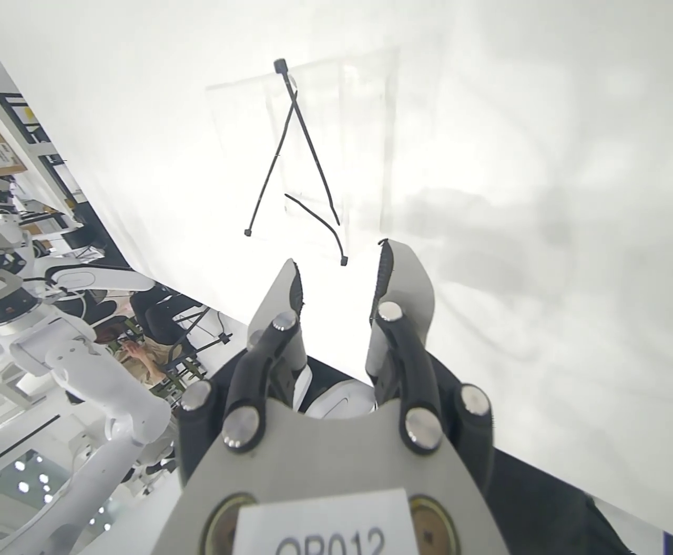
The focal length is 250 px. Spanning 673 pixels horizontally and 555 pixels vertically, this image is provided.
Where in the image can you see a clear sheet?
(363, 131)

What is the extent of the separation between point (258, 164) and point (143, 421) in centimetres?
75.5

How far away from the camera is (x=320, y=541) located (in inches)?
1.70

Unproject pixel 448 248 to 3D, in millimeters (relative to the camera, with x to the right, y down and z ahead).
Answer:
(66, -11, 145)

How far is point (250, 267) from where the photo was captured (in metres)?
0.284

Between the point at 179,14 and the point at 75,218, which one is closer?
the point at 179,14

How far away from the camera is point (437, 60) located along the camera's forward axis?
0.350ft

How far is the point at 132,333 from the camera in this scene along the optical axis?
2.150m

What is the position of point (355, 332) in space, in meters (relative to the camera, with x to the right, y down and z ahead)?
(0.016, 0.065, 0.234)

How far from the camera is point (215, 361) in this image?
3598 mm

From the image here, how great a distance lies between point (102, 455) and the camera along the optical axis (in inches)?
20.63

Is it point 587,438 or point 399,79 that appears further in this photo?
point 587,438

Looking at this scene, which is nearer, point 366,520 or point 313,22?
point 366,520

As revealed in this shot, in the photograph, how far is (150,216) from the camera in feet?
1.262

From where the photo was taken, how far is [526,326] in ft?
0.462

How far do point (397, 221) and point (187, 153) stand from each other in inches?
9.15

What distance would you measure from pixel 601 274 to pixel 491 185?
65 mm

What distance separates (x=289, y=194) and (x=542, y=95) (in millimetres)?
157
